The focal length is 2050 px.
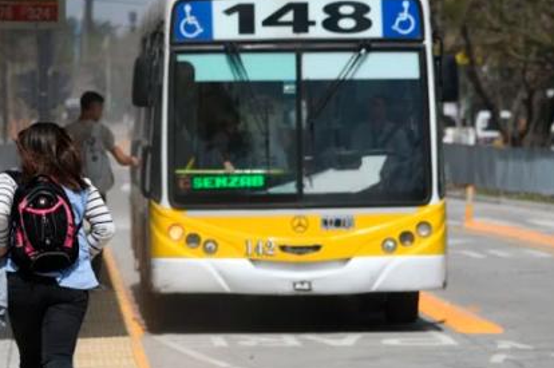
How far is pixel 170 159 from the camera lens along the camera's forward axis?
59.8ft

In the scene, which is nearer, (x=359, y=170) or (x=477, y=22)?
(x=359, y=170)

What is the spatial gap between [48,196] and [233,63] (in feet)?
27.0

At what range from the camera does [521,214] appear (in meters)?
48.0

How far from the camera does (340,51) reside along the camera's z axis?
1850 centimetres

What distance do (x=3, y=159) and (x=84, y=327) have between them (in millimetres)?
36632

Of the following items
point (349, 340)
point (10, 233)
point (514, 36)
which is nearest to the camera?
point (10, 233)

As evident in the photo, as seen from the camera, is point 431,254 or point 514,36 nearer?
point 431,254

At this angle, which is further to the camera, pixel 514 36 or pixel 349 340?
pixel 514 36

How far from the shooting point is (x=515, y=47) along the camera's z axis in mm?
55612

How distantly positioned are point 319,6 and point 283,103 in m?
0.95

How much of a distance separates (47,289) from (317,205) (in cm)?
786

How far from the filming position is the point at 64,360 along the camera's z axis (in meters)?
10.4

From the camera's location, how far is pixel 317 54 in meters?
18.5

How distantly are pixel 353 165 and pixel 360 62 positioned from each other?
962 mm

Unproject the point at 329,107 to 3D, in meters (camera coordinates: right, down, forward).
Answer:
(0.47, -0.68, 18.41)

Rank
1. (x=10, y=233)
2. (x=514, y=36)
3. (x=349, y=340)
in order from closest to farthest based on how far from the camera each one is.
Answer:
(x=10, y=233) → (x=349, y=340) → (x=514, y=36)

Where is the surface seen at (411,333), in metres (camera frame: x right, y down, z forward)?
(1.19, 1.33, 18.29)

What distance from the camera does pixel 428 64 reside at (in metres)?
18.6

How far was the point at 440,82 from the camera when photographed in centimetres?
1837

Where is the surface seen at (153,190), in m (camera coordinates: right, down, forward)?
(-1.11, 0.06, 18.41)

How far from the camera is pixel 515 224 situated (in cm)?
4170

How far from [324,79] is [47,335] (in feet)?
27.5
